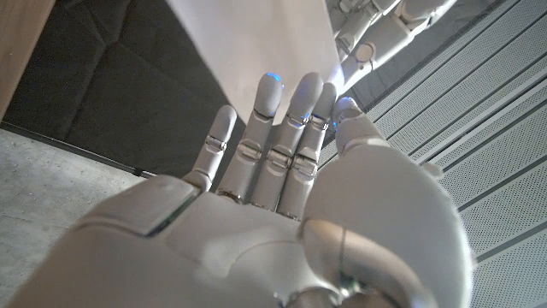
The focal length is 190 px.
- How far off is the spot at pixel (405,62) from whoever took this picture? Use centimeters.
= 68.1
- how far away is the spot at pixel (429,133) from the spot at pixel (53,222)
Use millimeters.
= 1772
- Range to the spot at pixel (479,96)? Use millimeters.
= 1170
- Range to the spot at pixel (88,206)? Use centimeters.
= 60.6
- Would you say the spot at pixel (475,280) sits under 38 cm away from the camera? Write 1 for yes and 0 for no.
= 0
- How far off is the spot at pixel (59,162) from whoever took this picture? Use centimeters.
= 61.2
